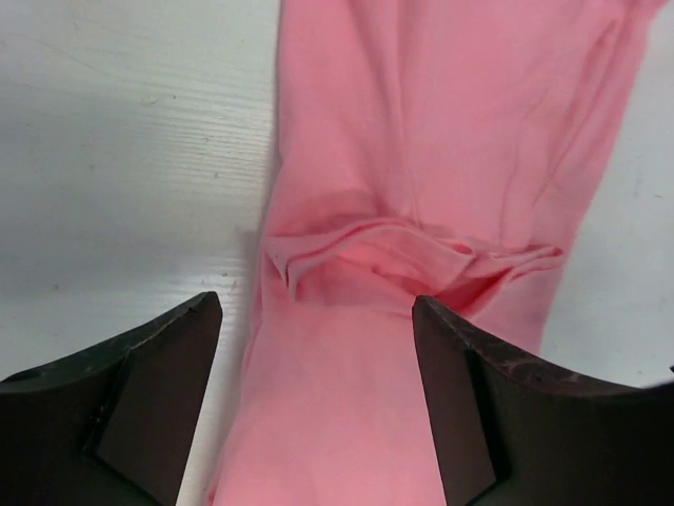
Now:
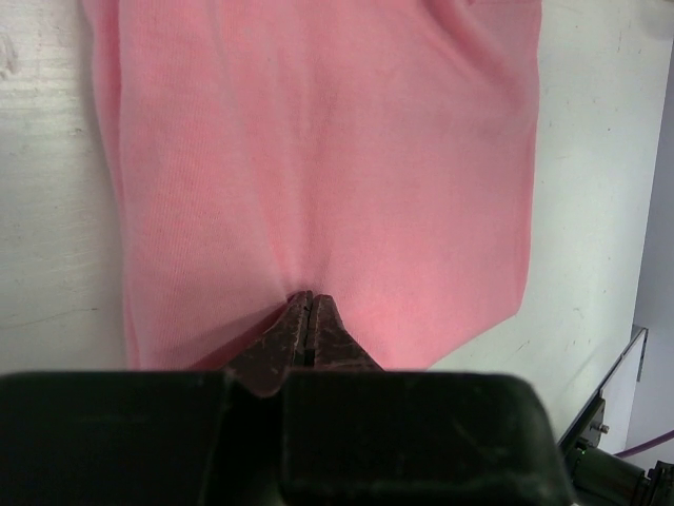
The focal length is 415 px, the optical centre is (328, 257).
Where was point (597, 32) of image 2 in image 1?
[626, 299]
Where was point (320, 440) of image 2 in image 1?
on the gripper
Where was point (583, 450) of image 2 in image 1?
out of view
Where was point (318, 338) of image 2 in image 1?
on the gripper
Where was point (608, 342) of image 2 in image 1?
out of view
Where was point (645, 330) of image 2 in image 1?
out of view
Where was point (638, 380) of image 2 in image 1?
out of view
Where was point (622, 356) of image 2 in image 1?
out of view
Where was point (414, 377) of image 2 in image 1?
on the gripper
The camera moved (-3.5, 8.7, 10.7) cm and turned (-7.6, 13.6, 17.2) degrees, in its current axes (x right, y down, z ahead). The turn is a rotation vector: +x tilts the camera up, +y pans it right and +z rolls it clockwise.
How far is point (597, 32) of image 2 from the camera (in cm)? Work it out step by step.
Same point in image 1: (626, 299)
Lens distortion: small
Corrected for the turn = (626, 299) rotated by (7.6, -13.6, -17.2) degrees = (491, 177)
Shift in y = 177 − 32 = 145 px
Pixels from centre = 177 − 257 = -80 px
Depth = (focal length × move down − pixels from centre × move ahead) ÷ shift = (415 × 8.7 − (-80) × 10.7) ÷ 145 = (3610.5 − (-856)) ÷ 145 = 4466.5 ÷ 145 = 30.8 cm
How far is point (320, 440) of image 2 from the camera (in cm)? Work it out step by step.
Same point in image 1: it moves with the camera, so can't triangulate
Depth by eye ≈ 3.2 cm
